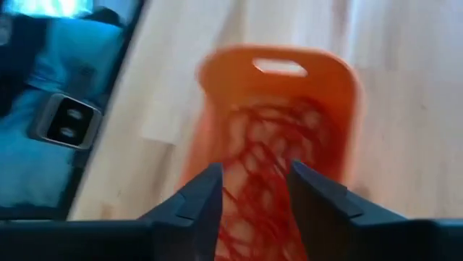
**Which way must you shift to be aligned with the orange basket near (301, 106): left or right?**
The side of the gripper that the orange basket near (301, 106) is on is the right.

